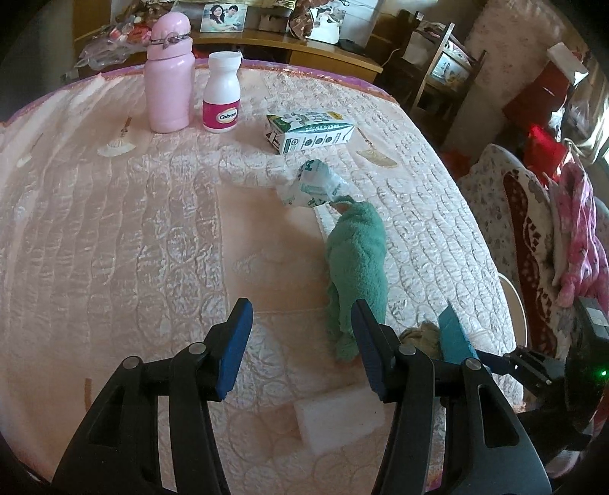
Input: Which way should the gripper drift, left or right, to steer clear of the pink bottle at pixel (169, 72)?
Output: Right.
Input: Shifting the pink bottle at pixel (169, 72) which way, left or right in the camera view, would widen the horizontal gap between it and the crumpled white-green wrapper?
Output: Left.
